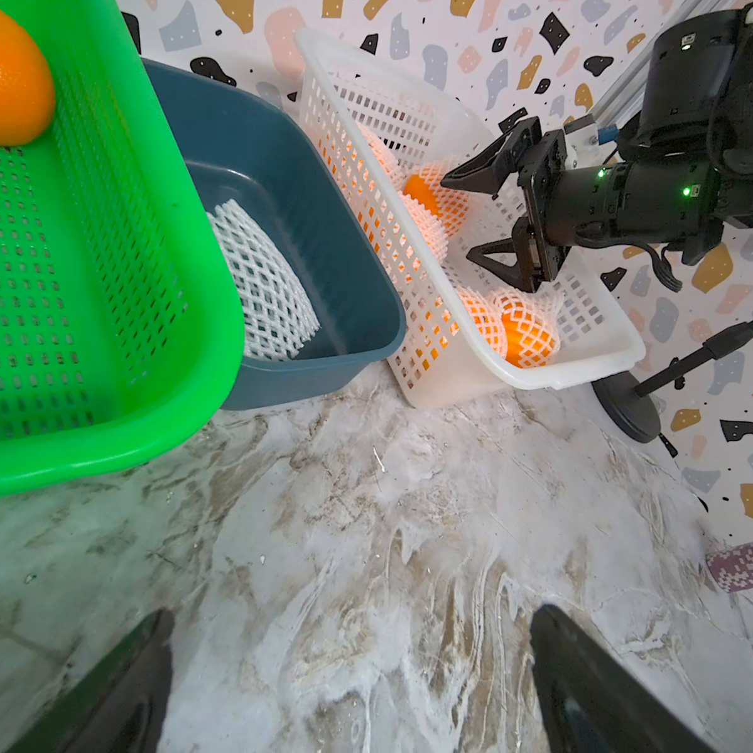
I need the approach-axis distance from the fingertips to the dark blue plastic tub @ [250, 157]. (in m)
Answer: 0.344 m
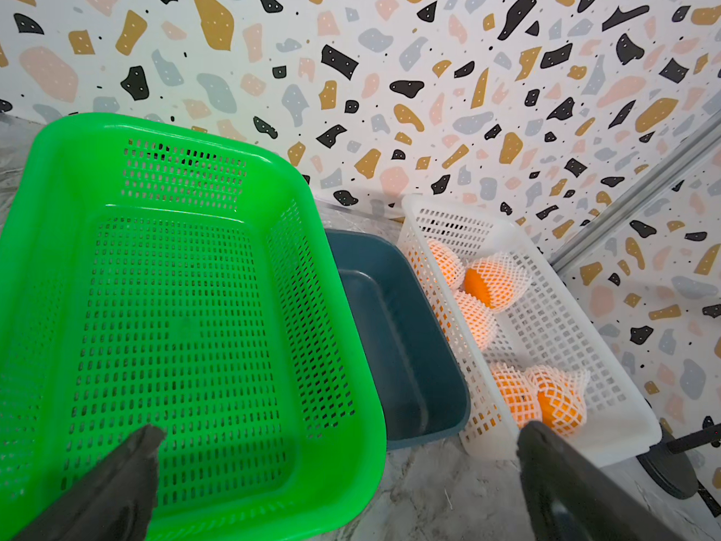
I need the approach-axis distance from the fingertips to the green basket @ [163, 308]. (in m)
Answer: 0.231 m
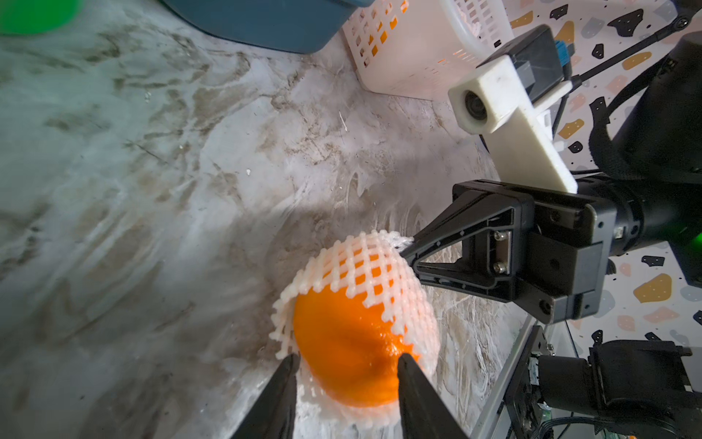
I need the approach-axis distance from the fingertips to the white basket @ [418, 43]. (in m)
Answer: 0.172 m
